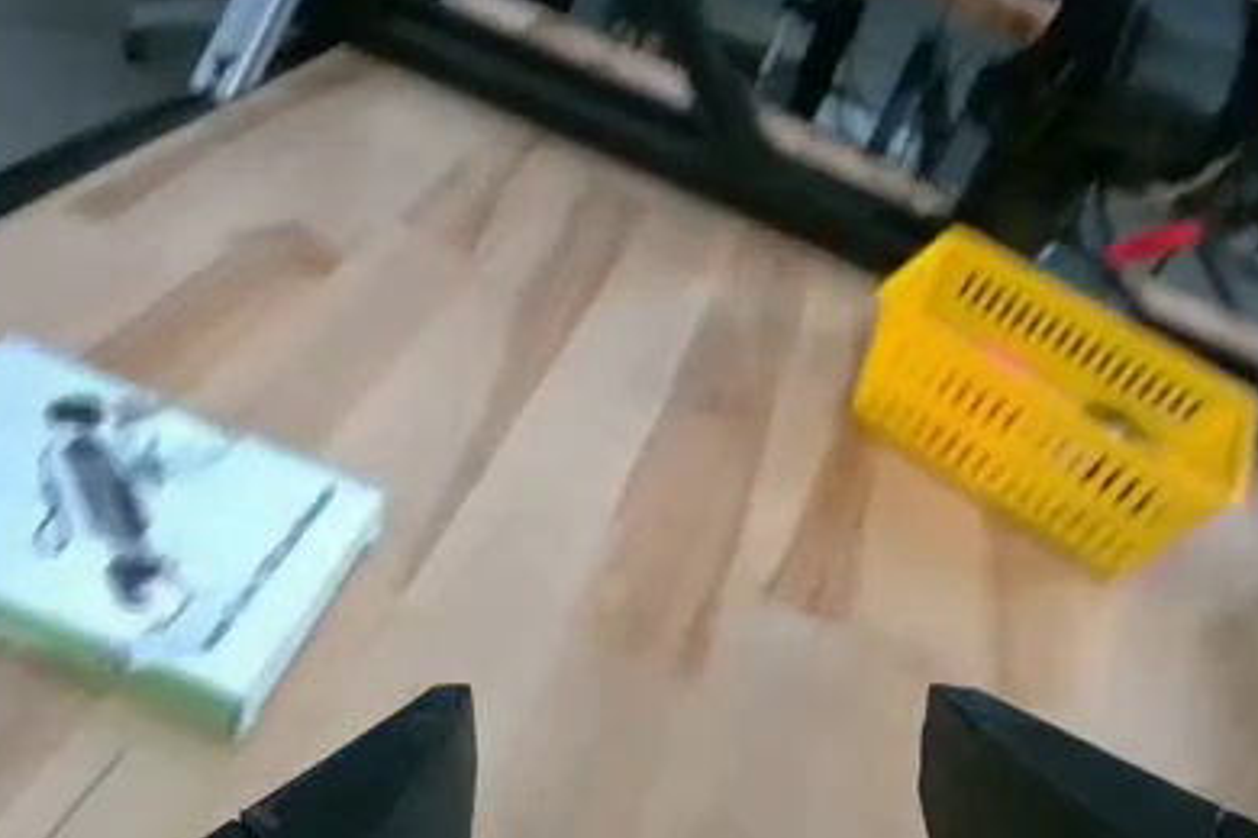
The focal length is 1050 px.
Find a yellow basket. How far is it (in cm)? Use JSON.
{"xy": [1024, 388], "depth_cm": 38.5}
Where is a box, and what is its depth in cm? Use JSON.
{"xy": [114, 533], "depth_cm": 25.1}
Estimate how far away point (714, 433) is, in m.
0.39
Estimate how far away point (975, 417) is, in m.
0.40
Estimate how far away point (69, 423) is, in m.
0.27
